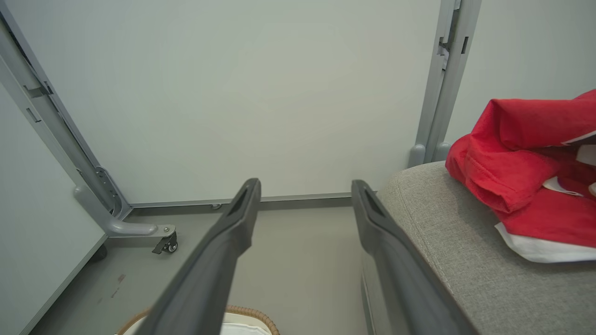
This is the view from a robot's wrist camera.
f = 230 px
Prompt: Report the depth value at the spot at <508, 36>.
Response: 46.9 centimeters

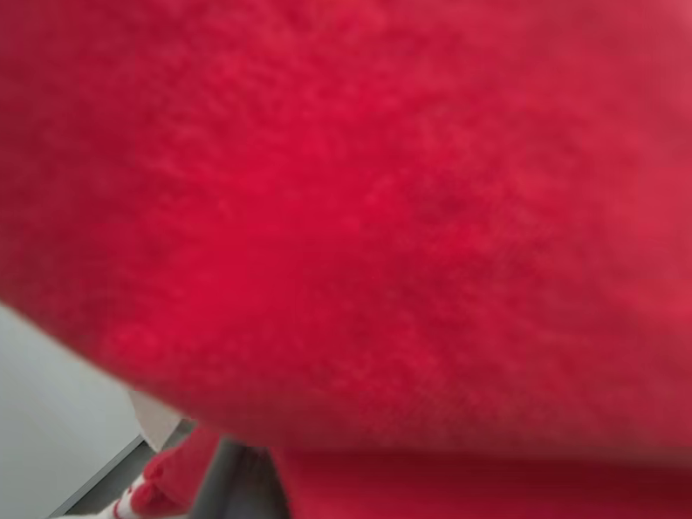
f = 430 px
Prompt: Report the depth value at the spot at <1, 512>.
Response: 48.8 centimeters

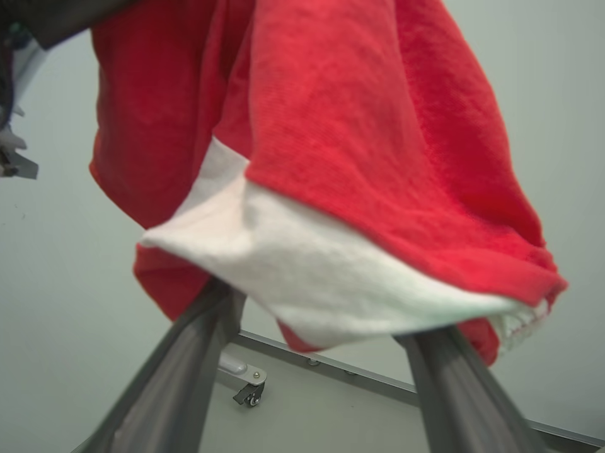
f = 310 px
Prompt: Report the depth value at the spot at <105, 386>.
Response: 57.9 centimeters

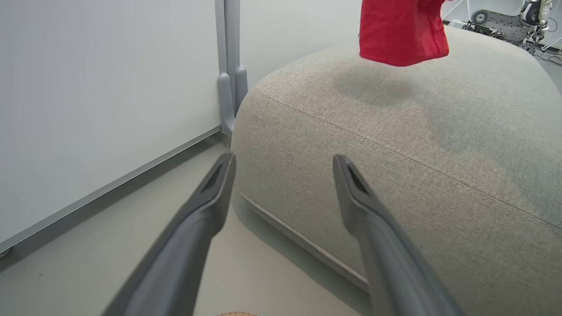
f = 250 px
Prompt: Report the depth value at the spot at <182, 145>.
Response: 63.7 centimeters

